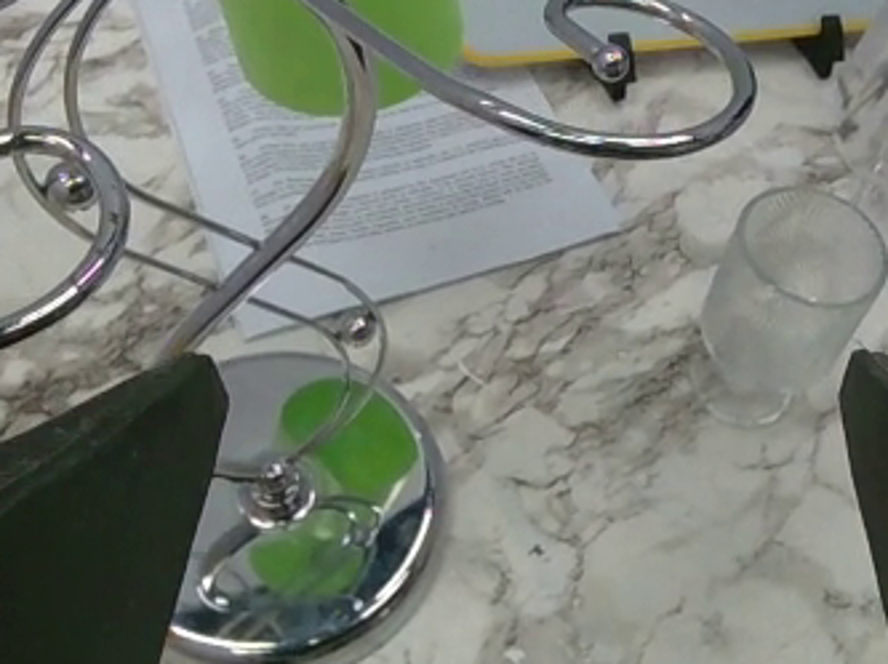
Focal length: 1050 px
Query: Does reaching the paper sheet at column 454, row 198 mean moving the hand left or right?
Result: left
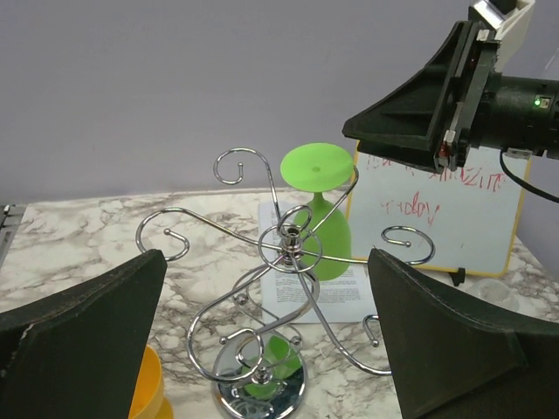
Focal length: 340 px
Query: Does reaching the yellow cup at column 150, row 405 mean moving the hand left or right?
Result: left
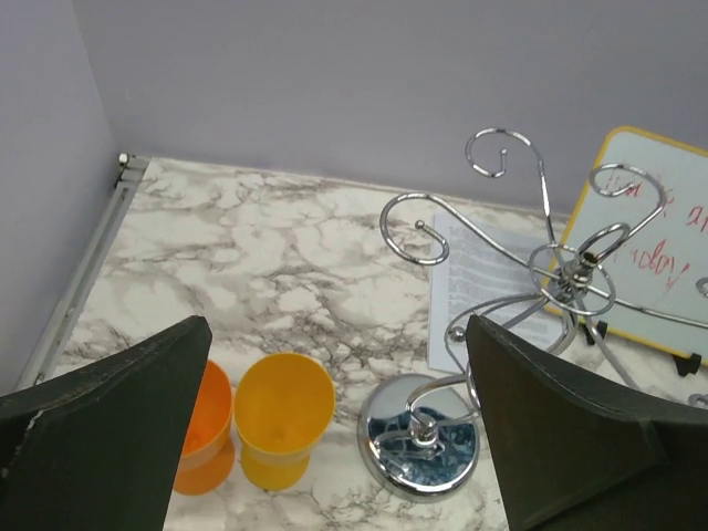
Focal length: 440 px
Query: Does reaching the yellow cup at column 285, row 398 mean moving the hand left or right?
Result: left
